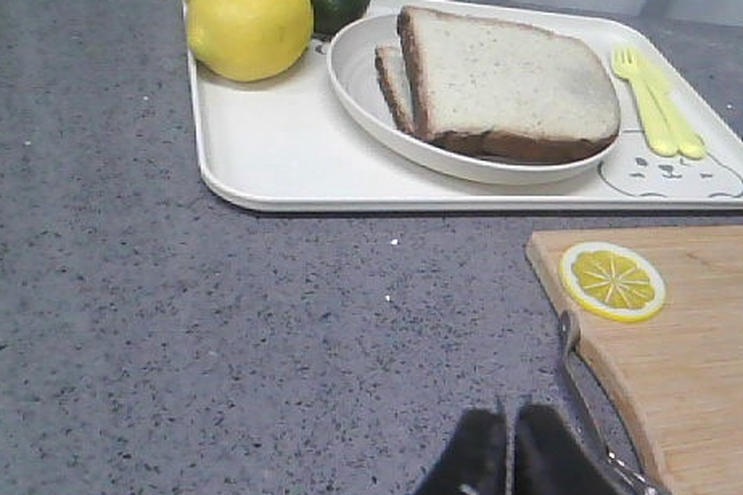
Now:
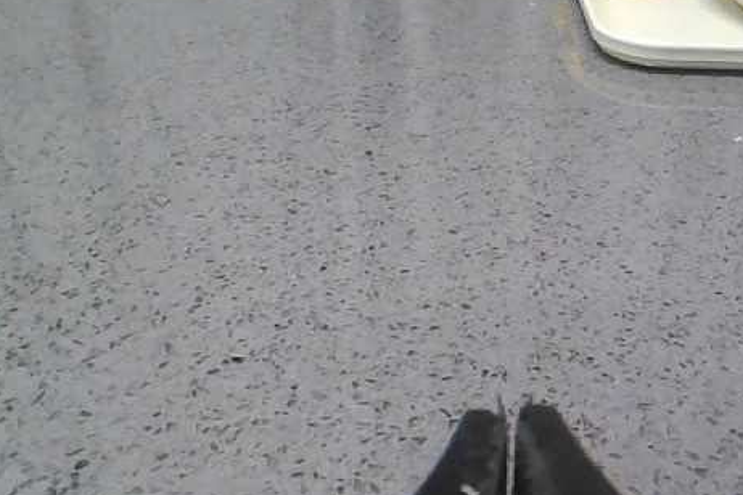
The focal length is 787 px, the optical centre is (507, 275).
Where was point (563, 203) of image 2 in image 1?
[148, 434]
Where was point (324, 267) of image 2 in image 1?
out of view
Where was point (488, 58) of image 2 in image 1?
[86, 201]
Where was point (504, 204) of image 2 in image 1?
[86, 445]
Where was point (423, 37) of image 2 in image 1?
[12, 164]
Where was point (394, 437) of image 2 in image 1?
out of view
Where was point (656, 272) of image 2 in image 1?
out of view
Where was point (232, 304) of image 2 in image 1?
out of view
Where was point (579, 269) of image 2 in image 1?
out of view
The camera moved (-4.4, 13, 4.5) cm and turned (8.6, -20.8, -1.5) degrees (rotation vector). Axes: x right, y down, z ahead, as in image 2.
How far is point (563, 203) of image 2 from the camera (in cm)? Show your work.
Match in image 1: (148, 434)
Lens distortion: small
Without the rotation = (148, 434) rotated by (-8.6, 20.8, 1.5) degrees = (444, 536)
Parallax in y = 536 - 203 = 333 px
Pixels from centre = 536 - 275 = 261 px
Depth = (focal length * move down - pixels from centre * move ahead) / parallax = (787 * 13 - 261 * 4.5) / 333 = (10231 - 1174.5) / 333 = 9056.5 / 333 = 27.2 cm
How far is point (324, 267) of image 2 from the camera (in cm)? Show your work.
Match in image 1: out of view, so can't triangulate
Depth by eye ~ 23.4 cm
